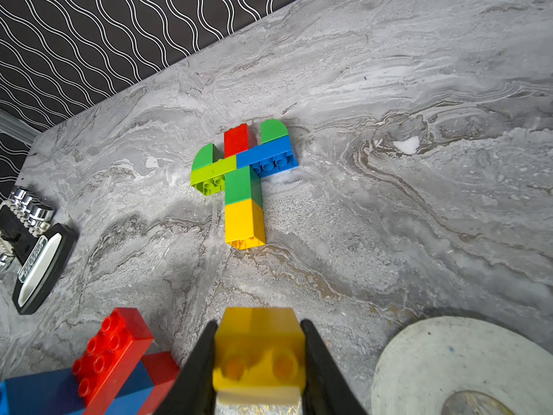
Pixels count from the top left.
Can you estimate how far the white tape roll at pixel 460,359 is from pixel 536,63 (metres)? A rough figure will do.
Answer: 0.25 m
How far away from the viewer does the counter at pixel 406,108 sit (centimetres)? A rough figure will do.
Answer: 25 cm
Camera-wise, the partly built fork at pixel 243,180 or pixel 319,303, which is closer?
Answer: pixel 319,303
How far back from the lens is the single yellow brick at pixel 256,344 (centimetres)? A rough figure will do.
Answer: 8 cm
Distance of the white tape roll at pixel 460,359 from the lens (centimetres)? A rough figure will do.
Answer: 17 cm
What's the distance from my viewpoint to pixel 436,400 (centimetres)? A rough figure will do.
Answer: 16 cm
